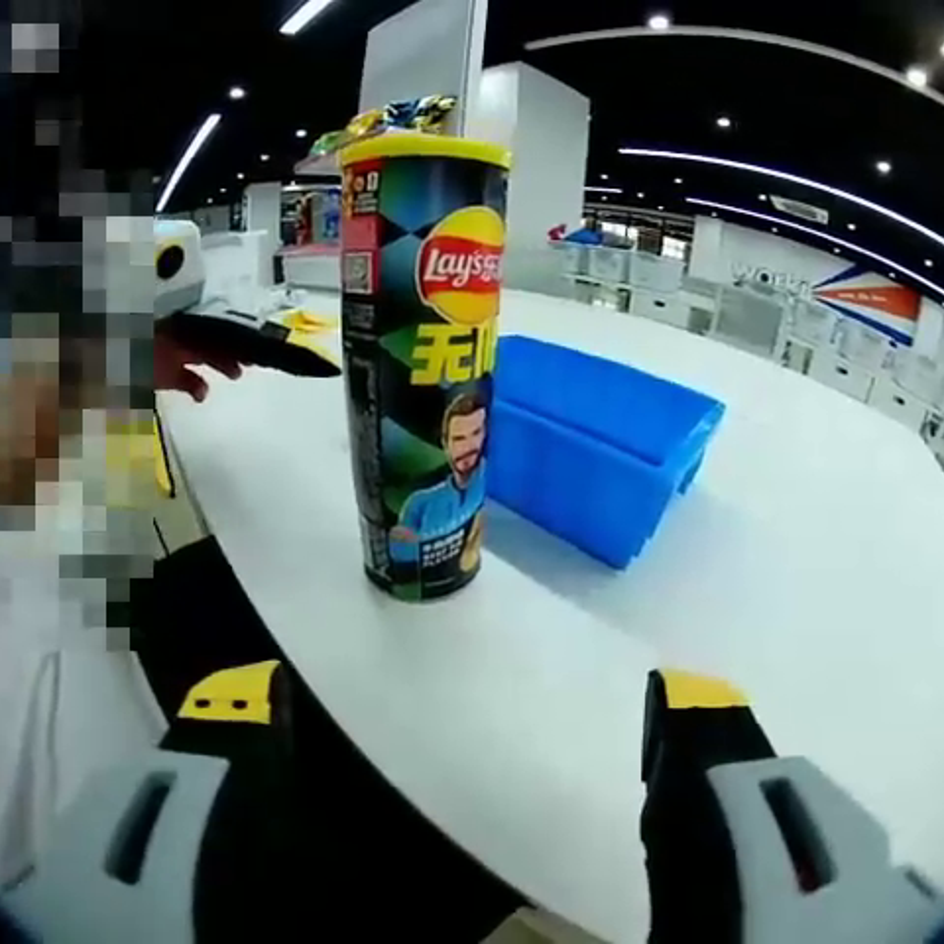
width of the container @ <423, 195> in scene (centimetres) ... 5.8
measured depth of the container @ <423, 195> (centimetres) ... 11.4
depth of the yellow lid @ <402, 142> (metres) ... 0.102
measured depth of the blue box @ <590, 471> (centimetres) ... 21.9
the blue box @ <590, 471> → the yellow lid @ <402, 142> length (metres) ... 0.180
